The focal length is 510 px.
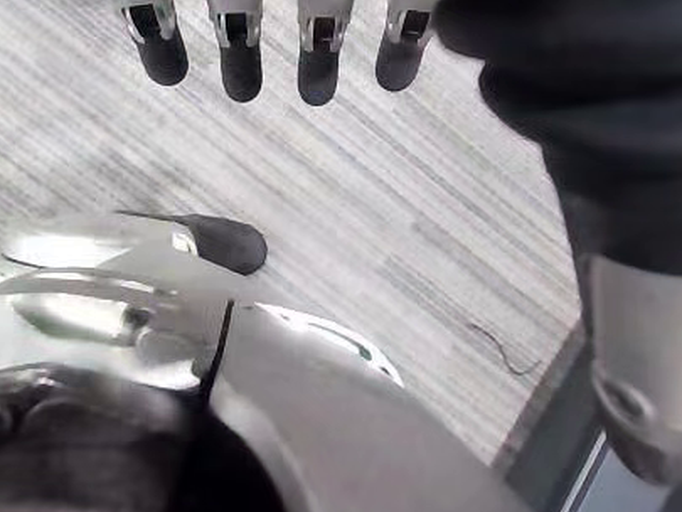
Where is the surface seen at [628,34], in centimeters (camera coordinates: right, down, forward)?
(3.0, -2.3, 5.4)

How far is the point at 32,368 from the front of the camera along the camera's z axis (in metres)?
0.108

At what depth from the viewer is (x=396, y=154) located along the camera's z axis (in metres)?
0.618

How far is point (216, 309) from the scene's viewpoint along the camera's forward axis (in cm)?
15.5

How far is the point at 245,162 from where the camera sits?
0.571 meters

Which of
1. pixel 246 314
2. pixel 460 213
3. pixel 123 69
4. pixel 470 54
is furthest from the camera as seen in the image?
pixel 460 213

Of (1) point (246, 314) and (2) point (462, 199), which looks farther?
(2) point (462, 199)

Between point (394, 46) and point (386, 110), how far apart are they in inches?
18.34

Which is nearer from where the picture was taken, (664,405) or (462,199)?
(664,405)

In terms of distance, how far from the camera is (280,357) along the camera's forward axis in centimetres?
12.6

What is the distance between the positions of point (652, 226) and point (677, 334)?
20mm

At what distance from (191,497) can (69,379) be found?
0.037m

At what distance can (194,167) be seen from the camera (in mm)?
557

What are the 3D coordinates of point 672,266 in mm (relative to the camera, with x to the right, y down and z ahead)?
(45, 1, 74)

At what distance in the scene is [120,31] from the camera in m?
0.528

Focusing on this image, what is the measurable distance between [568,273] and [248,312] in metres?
0.610

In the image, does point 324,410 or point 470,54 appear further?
point 324,410

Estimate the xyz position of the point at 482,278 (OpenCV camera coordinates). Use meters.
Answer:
(0.173, 0.026, 0.650)

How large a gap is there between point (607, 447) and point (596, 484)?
0.127ft

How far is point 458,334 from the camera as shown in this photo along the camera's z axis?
2.114ft

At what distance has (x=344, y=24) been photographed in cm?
16.1

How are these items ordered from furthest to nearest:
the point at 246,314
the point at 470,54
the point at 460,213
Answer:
the point at 460,213 → the point at 246,314 → the point at 470,54

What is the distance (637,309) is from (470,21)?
0.050 meters
